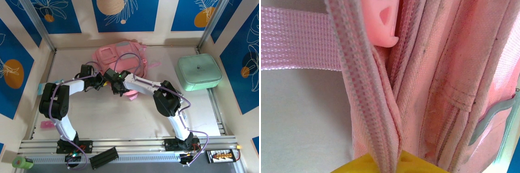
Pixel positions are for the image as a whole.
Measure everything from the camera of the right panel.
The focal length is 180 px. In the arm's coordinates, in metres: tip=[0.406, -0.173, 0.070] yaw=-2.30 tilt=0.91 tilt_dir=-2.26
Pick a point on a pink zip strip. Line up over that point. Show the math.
Pink zip strip: pixel (363, 84)
Where the gripper would land: (332, 128)
Error right in the picture ≈ -0.011 m (measured in the arm's xy plane; from this camera angle, the point appears right of the landing spot)
Error up in the picture ≈ 0.045 m
Picture right, in the arm's axes = (cos(yaw), sin(yaw)) = (cos(-2.30), sin(-2.30)) = (-0.666, -0.746)
Picture up, in the arm's axes = (-sin(yaw), cos(yaw)) = (0.746, -0.666)
Move = error right × picture right + error up × picture up = -0.011 × (-0.666, -0.746) + 0.045 × (0.746, -0.666) = (0.041, -0.022) m
Goal = tip + move = (0.406, -0.173) + (0.041, -0.022) = (0.447, -0.195) m
Distance to move = √(0.041² + (-0.022)²) = 0.047 m
Lined up to begin with (within 0.02 m)? 0.047 ≥ 0.02, so no
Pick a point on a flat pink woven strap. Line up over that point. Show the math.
Flat pink woven strap: pixel (284, 38)
Where the gripper would land: (332, 128)
Error right in the picture ≈ -0.018 m
Error up in the picture ≈ 0.060 m
Picture right, in the arm's axes = (cos(yaw), sin(yaw)) = (cos(-2.30), sin(-2.30)) = (-0.666, -0.746)
Picture up, in the arm's axes = (-sin(yaw), cos(yaw)) = (0.746, -0.666)
Move = error right × picture right + error up × picture up = -0.018 × (-0.666, -0.746) + 0.060 × (0.746, -0.666) = (0.057, -0.027) m
Goal = tip + move = (0.406, -0.173) + (0.057, -0.027) = (0.463, -0.200) m
Distance to move = √(0.057² + (-0.027)²) = 0.063 m
Lined up to begin with (within 0.02 m)? 0.063 ≥ 0.02, so no
